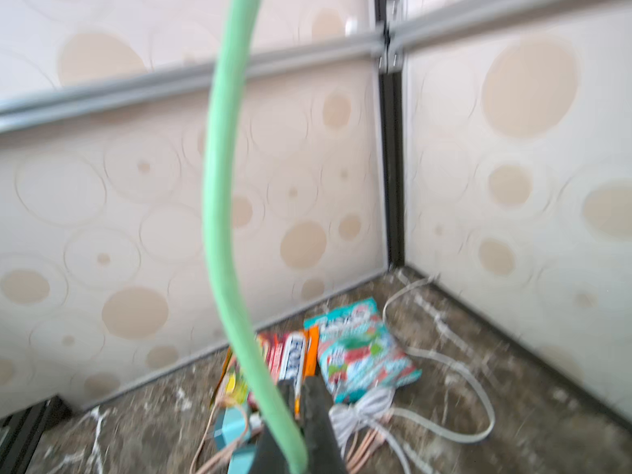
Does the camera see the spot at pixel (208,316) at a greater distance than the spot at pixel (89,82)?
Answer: yes
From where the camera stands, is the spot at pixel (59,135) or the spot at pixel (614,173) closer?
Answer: spot at pixel (614,173)
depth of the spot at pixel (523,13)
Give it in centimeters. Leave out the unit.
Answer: 31.5
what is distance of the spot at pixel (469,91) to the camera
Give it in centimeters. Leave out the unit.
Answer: 40.0
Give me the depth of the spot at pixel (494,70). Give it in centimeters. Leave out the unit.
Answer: 36.2
